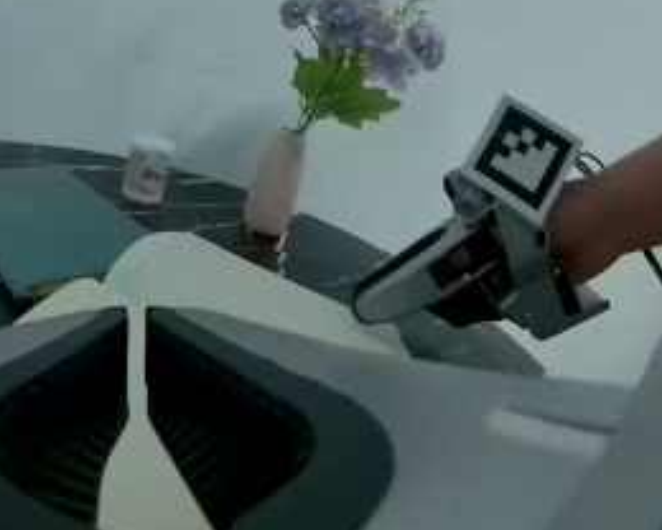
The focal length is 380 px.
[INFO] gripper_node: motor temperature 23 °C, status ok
Is the spot at 171,151 more remote from the camera than the spot at 42,228? Return a boolean. True
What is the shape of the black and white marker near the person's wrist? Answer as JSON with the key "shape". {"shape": "square"}
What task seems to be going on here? Someone seems to be using hand-held grippers to handle something on the table.
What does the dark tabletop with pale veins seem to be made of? marble or marble-look stone
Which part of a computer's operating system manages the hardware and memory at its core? the kernel
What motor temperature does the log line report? The log line reports a motor temperature of 23 °C.
depth from camera for the spot at 16,108
Report lengths in inches. 18.3
